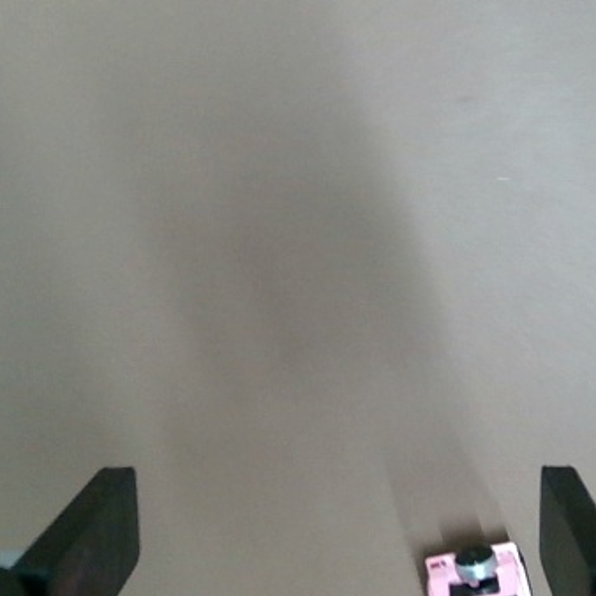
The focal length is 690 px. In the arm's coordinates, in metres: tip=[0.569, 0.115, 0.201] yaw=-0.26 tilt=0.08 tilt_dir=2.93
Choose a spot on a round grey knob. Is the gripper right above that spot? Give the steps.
Round grey knob: at (476, 565)
Going straight down, the gripper lands at: (393, 306)
Error right in the picture ≈ 0.041 m
Error up in the picture ≈ -0.127 m
Picture right, in the arm's axes = (cos(yaw), sin(yaw)) = (cos(-0.26), sin(-0.26)) = (0.966, -0.257)
Picture up, in the arm's axes = (-sin(yaw), cos(yaw)) = (0.257, 0.966)
Move = error right × picture right + error up × picture up = 0.041 × (0.966, -0.257) + (-0.127) × (0.257, 0.966) = (0.007, -0.133) m
Goal = tip + move = (0.569, 0.115) + (0.007, -0.133) = (0.576, -0.018) m
Length of the move = √(0.007² + (-0.133)²) = 0.133 m
Lined up (within 0.02 m)? 0.133 ≥ 0.02, so no
